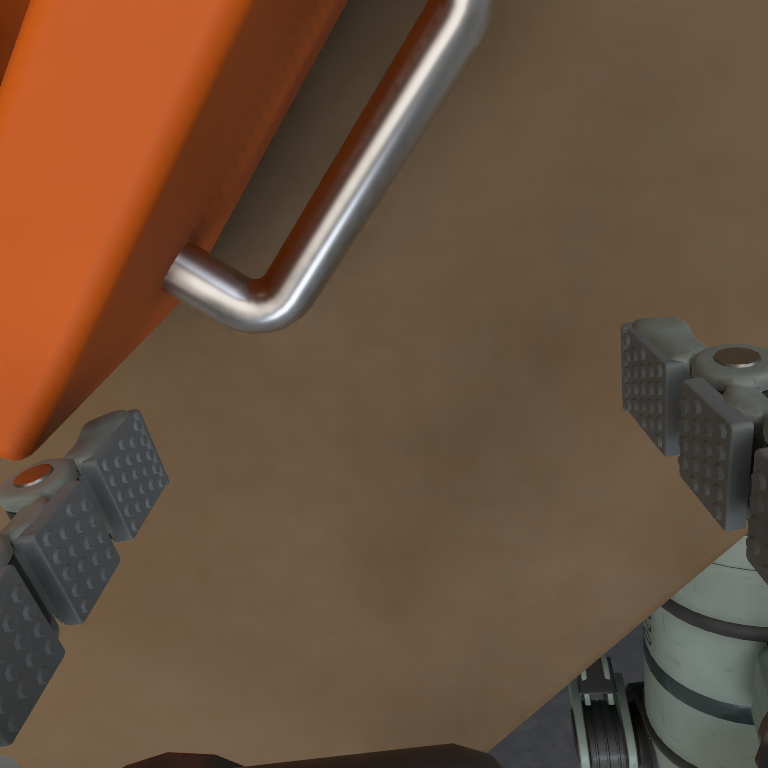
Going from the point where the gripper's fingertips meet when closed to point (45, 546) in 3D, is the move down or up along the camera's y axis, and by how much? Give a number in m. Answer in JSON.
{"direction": "down", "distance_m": 0.024}

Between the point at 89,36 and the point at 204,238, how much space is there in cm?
9.8

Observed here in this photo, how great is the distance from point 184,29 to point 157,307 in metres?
0.100

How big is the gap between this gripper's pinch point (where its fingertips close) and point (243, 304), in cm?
5.0

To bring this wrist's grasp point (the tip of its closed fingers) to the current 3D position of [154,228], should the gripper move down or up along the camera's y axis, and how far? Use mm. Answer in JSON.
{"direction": "up", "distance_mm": 36}

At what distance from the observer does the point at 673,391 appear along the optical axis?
0.121 metres

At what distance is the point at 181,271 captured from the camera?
16.4 centimetres

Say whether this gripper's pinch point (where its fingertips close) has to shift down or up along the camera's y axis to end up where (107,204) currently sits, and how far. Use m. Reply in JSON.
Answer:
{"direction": "up", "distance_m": 0.037}

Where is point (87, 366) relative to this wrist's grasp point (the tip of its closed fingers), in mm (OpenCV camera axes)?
(-65, -9, -14)

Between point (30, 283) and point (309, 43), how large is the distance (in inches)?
4.11

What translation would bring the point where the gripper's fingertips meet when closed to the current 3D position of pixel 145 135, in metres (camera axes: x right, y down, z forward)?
(-0.039, -0.047, -0.048)

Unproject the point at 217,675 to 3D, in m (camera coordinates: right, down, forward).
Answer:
(-0.096, 0.168, 0.350)

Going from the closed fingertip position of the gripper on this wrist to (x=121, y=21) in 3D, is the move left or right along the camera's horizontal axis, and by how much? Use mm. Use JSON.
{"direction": "left", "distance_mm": 40}

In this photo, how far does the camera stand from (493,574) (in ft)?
1.032

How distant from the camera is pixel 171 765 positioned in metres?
0.027

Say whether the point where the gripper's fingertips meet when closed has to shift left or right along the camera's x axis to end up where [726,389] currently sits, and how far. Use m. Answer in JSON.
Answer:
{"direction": "right", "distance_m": 0.061}

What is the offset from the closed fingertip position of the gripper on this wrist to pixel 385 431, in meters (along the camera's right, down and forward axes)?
(0.002, 0.016, 0.128)

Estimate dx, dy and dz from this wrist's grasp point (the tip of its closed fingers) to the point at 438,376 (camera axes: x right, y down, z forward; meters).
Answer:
(0.025, -0.009, 0.115)

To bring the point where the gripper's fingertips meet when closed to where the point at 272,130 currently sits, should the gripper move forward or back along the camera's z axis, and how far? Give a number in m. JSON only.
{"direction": "forward", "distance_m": 0.048}

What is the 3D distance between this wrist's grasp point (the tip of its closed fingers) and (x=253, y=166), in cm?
10.5
